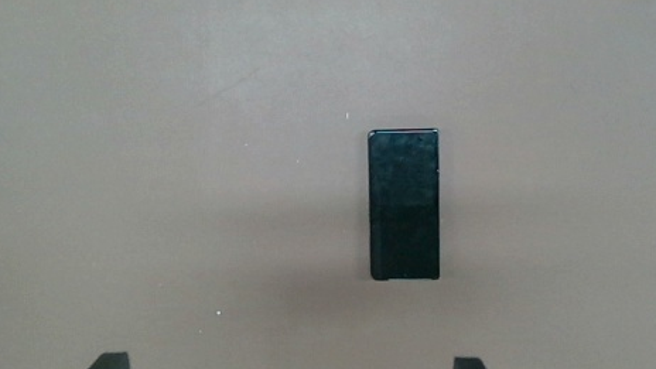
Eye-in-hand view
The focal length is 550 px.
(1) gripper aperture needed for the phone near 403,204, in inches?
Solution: Approx. 2.8 in.
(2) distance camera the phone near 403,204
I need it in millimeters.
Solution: Approx. 561 mm.
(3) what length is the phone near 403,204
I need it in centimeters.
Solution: Approx. 15.5 cm.
